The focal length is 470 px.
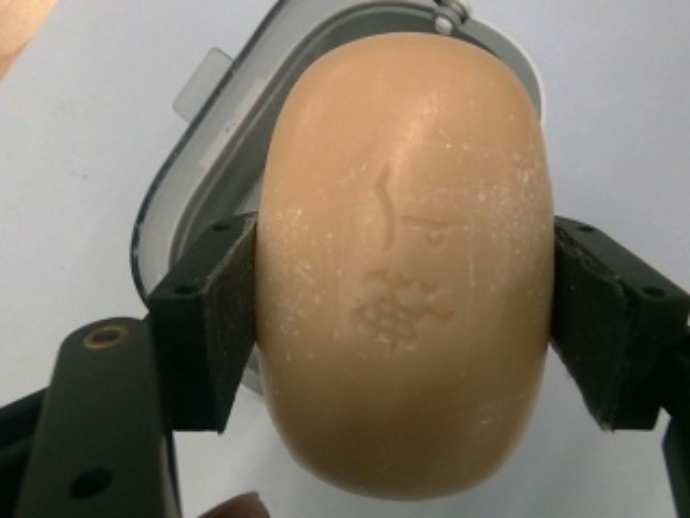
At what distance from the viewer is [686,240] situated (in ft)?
0.554

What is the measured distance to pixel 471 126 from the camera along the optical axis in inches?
2.99

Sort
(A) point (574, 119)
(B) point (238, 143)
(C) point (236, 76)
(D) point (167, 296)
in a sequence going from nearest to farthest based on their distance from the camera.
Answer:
(D) point (167, 296), (C) point (236, 76), (B) point (238, 143), (A) point (574, 119)

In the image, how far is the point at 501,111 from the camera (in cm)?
7.8

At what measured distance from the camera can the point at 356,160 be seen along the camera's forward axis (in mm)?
76

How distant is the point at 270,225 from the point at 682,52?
184 mm

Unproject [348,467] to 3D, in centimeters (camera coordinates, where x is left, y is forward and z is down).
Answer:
(-0.1, 8.2, 3.7)

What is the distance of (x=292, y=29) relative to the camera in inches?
5.68

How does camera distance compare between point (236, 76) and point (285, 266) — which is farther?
point (236, 76)

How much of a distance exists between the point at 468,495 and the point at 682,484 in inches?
4.71

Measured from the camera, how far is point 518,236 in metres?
0.077

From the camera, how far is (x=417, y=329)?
0.074 m

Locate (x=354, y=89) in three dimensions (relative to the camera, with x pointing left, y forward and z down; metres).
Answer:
(-0.002, 0.080, -0.029)

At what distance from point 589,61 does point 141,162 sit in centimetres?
18.4

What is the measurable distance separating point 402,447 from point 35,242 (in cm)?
18.3

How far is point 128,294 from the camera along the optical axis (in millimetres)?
190

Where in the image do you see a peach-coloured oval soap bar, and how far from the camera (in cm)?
(402, 270), 7.3 cm

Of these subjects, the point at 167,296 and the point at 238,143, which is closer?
the point at 167,296

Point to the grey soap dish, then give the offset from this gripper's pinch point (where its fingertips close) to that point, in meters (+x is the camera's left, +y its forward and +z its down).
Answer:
[195, 180], offset (0.058, 0.044, -0.020)
